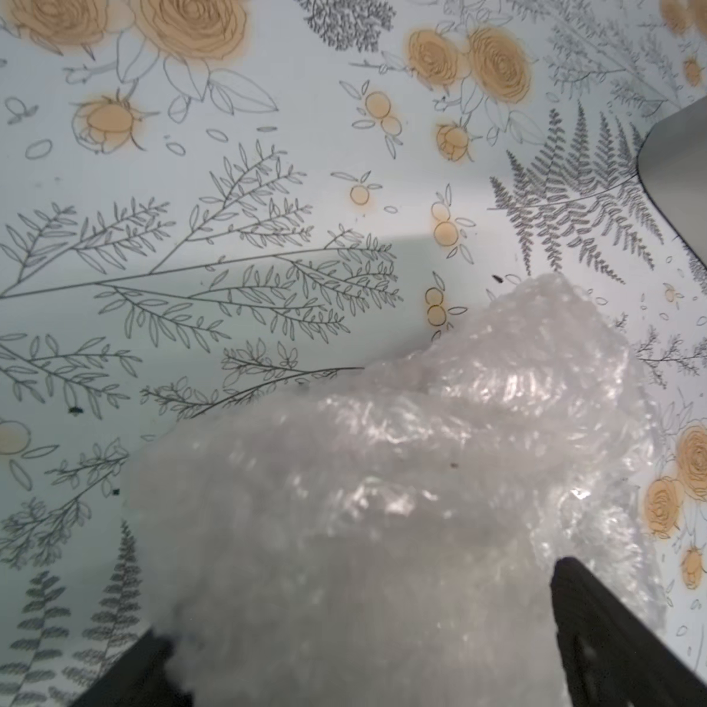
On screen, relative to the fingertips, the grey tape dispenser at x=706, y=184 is higher.
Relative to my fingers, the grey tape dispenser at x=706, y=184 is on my right.
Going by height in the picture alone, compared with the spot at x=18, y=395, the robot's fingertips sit lower.
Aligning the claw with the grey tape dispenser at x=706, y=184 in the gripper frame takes 18 centimeters right and 7 centimeters up.
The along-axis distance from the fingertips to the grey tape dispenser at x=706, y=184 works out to 17 centimeters.
